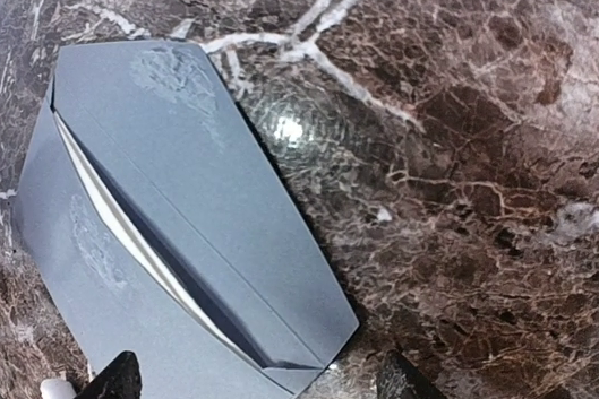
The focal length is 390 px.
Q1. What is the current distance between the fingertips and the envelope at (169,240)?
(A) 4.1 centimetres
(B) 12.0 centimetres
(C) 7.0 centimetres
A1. (C) 7.0 centimetres

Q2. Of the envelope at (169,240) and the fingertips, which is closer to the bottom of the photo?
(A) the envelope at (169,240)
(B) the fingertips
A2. (B) the fingertips

